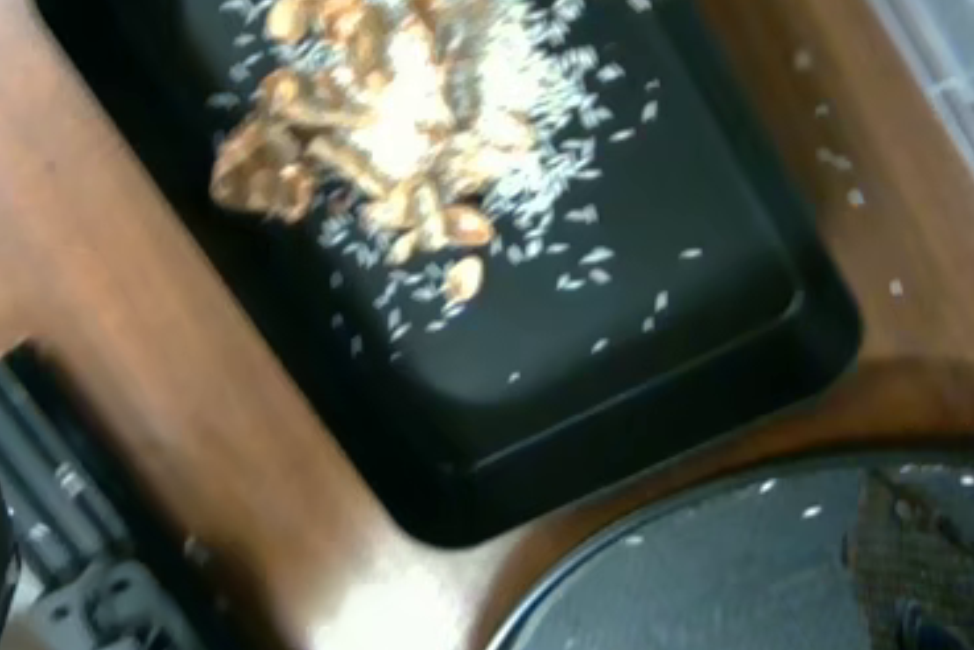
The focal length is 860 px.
The side of the gripper that the shallow black tray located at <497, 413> is on is the right.
Ignoring sideways offset, the shallow black tray is ahead of the fingertips along the gripper's pointing direction by 21 centimetres.
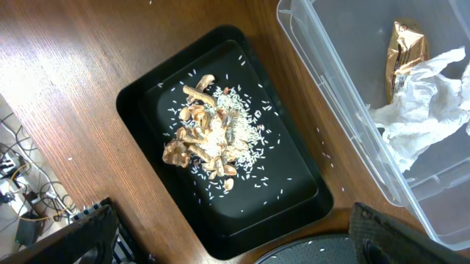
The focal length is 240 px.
The side of the gripper that the gold wrapper is on is the right.
Ignoring sideways offset, the gold wrapper is ahead of the fingertips along the gripper's pointing direction by 21 centimetres.
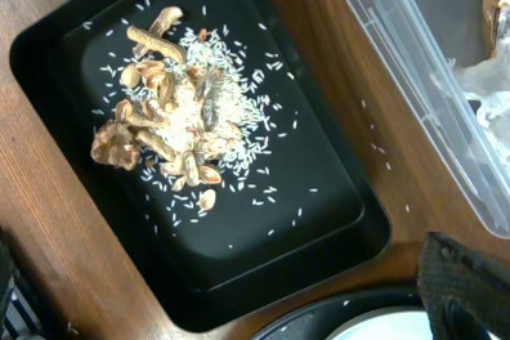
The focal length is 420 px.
Ignoring sideways offset, the shallow black tray located at <219, 267> is ahead of the fingertips along the gripper's pointing direction by 20 centimetres.
